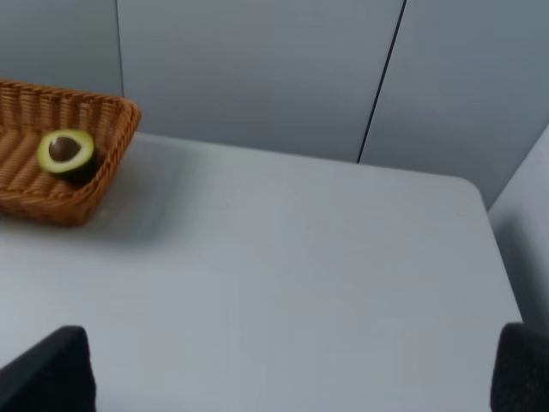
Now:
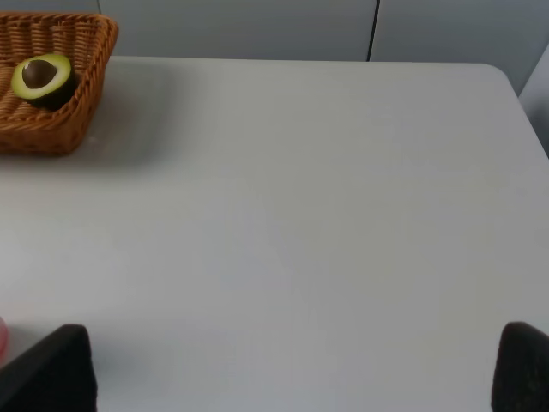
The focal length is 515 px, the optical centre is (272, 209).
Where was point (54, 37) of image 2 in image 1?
[81, 112]
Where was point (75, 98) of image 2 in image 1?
[95, 179]
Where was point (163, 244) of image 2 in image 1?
[157, 322]
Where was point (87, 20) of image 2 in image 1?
[113, 102]
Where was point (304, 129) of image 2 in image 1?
[296, 223]
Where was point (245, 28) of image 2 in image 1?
[253, 119]
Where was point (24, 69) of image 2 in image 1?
[51, 143]
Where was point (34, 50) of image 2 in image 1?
[61, 121]
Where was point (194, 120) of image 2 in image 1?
[197, 203]
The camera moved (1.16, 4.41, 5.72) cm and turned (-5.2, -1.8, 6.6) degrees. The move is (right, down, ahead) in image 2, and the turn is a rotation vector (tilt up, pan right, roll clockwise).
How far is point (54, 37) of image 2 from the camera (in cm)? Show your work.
Match in image 1: (81, 112)
Lens distortion: small
Without the rotation = (81, 112) rotated by (5.2, 1.8, -6.6) degrees = (83, 86)
Disparity in y = 86 - 37 = 49 px
Pixels from centre = 86 - 209 = -123 px
Depth = (focal length · move down - pixels from centre · move ahead) / disparity = (515 · 4.41 - (-123) · 5.72) / 49 = (2271.15 - (-703.56)) / 49 = 2974.71 / 49 = 60.7 cm
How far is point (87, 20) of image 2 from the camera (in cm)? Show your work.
Match in image 1: (113, 102)
Lens distortion: small
Without the rotation = (113, 102) rotated by (5.2, 1.8, -6.6) degrees = (113, 72)
Disparity in y = 72 - 20 = 52 px
Pixels from centre = 72 - 209 = -137 px
Depth = (focal length · move down - pixels from centre · move ahead) / disparity = (515 · 4.41 - (-137) · 5.72) / 52 = (2271.15 - (-783.64)) / 52 = 3054.79 / 52 = 58.7 cm
